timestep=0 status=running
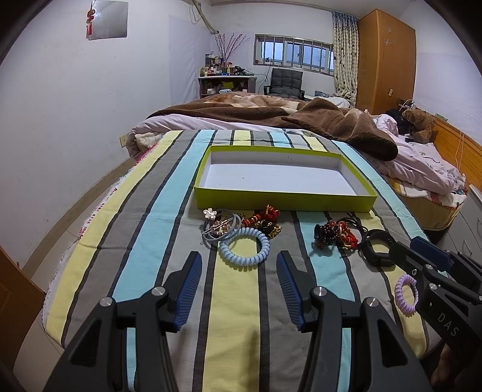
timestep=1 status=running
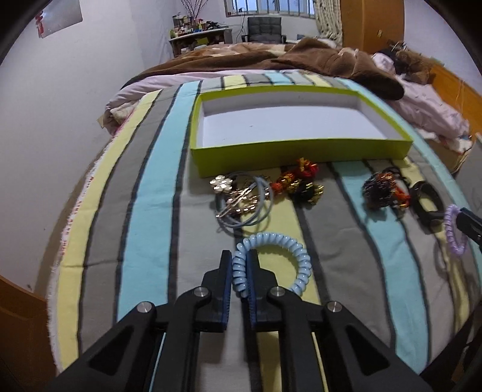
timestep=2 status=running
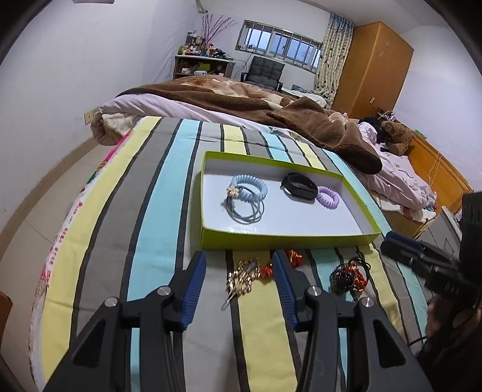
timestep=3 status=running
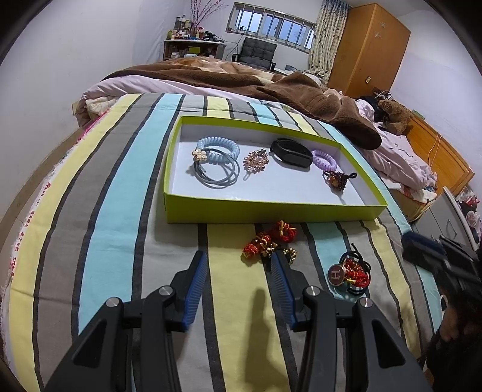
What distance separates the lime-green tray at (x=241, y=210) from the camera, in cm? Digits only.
15.0

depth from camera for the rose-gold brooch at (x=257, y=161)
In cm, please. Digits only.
22.8

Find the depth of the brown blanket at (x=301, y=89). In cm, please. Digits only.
65.7

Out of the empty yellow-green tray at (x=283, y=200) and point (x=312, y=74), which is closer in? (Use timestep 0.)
empty yellow-green tray at (x=283, y=200)

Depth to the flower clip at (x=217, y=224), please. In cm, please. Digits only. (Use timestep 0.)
22.4

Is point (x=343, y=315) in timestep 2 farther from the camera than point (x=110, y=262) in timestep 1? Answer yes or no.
no

